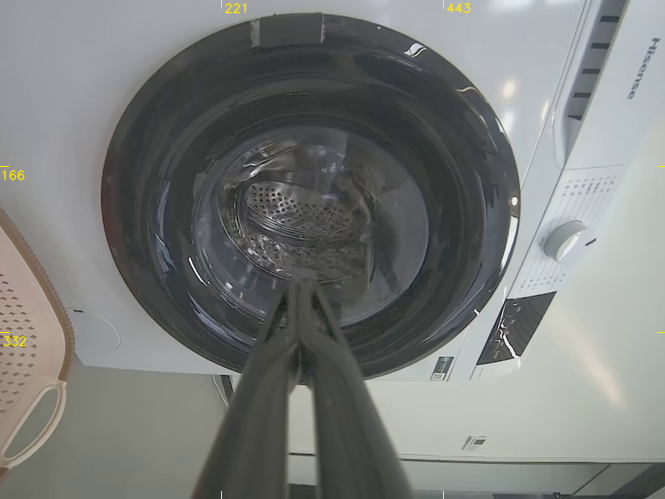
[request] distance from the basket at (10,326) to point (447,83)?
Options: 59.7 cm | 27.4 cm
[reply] 59.7 cm
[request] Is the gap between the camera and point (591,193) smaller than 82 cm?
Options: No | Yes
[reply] Yes
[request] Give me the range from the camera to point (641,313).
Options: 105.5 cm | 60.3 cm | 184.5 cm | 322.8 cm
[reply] 60.3 cm
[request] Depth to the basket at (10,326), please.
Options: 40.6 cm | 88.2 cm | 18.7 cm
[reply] 40.6 cm
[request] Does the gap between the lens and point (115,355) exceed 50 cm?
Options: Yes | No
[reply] Yes
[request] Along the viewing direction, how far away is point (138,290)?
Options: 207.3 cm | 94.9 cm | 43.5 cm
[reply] 43.5 cm
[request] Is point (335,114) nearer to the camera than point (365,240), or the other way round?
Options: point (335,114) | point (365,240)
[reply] point (335,114)
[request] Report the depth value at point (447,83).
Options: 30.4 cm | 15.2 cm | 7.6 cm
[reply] 30.4 cm
